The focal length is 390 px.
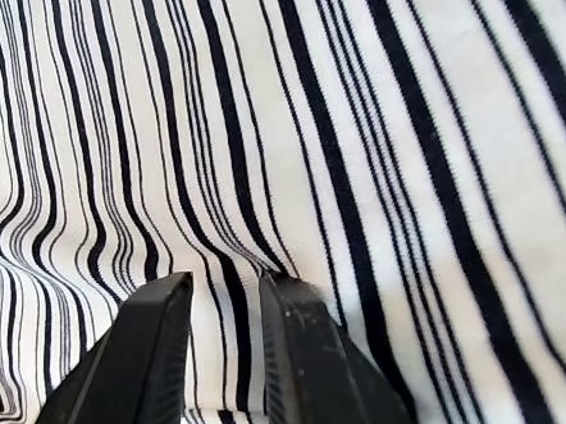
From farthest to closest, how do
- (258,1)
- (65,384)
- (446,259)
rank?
(258,1) → (446,259) → (65,384)

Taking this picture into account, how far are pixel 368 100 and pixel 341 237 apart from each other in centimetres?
3.1

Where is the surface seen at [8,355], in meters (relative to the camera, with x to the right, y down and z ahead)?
(-0.111, 0.057, 0.140)

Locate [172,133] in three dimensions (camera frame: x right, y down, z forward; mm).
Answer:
(-34, -23, 118)

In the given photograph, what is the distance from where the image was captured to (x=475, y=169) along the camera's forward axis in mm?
81

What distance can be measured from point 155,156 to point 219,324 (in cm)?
5.6

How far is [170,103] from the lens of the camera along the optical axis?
11.9 cm

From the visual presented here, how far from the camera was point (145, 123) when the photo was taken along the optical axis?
0.123 metres

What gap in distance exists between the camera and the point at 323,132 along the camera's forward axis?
0.315 ft

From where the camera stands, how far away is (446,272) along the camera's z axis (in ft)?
0.261

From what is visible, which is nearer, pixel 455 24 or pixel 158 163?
pixel 455 24

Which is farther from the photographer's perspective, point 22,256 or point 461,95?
point 22,256

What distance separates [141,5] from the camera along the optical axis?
0.126 metres

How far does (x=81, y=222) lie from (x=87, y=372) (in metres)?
0.083

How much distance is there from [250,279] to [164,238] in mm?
33

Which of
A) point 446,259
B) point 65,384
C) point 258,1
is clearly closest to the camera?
point 65,384

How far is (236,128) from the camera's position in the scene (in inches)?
4.23

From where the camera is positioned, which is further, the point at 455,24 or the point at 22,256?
the point at 22,256

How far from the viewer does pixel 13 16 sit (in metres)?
0.150

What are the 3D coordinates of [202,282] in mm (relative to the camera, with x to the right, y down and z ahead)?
(-23, 20, 107)

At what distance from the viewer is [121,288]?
11.9 centimetres

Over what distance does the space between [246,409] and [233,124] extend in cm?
7.7

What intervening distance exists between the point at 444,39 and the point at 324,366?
0.069m
